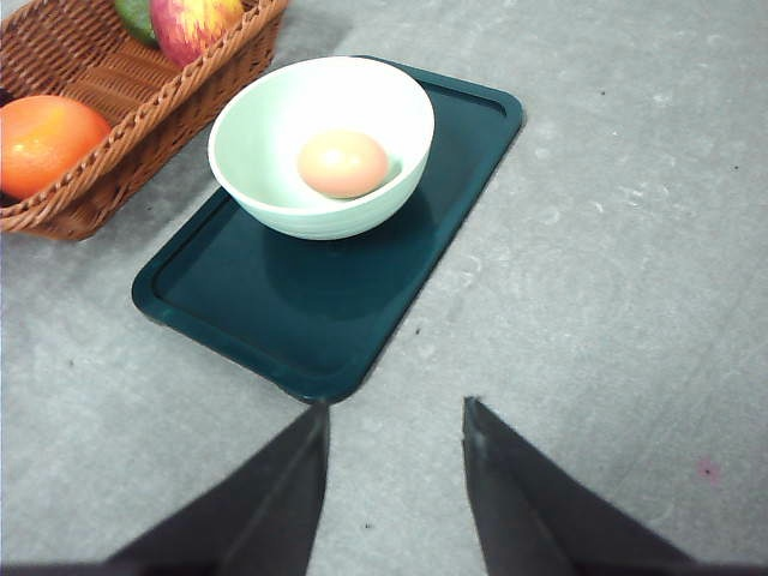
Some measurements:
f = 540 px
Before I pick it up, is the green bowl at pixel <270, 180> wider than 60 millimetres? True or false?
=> True
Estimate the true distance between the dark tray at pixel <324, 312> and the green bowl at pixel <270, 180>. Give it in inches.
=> Roughly 4.0 inches
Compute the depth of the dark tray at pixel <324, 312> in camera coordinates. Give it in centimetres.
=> Roughly 31.9 centimetres
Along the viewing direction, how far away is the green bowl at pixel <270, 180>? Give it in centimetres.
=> Roughly 35.6 centimetres
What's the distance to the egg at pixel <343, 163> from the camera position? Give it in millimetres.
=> Roughly 332 millimetres
